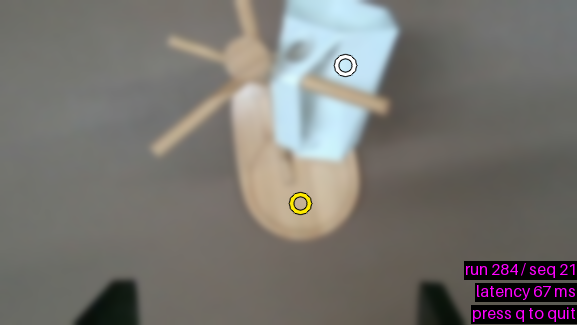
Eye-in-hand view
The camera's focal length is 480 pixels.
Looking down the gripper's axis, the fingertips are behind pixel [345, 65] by 148 mm.
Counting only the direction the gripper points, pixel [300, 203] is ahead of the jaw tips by 390 mm.
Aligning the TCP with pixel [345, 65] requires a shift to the right.
